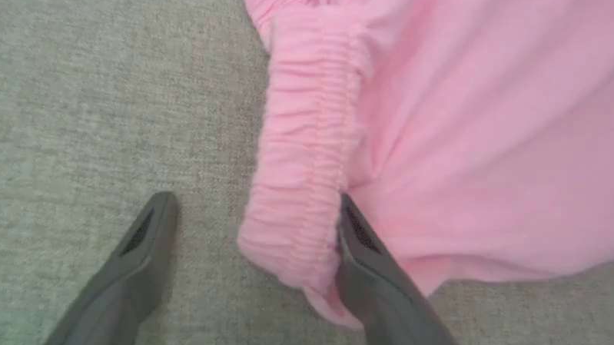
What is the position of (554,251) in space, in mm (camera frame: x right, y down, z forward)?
(71, 23, 119)

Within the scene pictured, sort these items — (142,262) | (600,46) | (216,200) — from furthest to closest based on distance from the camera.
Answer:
1. (600,46)
2. (216,200)
3. (142,262)

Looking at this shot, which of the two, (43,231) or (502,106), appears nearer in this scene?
(43,231)

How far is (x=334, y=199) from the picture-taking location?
0.09 metres

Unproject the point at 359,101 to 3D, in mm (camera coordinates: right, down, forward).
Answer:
(14, -19, 103)

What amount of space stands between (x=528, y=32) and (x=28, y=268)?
147 millimetres

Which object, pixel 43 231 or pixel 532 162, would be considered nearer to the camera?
pixel 43 231

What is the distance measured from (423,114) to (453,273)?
0.151 ft

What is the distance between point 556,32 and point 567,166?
0.04 m

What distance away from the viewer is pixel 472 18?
109mm

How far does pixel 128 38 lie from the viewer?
117mm

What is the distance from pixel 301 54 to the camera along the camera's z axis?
91 mm

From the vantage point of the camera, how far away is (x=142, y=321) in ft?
0.26

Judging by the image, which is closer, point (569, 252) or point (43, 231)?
point (43, 231)

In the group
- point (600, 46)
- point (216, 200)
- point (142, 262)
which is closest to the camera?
point (142, 262)

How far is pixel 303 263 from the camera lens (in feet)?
0.29

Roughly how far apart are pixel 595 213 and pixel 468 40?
0.07 m

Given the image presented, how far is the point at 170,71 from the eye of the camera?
116 mm

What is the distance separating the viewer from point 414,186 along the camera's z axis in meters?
0.11

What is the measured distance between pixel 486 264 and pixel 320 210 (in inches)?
2.31

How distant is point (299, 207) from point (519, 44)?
81 millimetres

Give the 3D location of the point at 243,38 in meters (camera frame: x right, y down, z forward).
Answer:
(-0.023, -0.049, 0.134)

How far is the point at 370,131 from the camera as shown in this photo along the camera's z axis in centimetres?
10.4
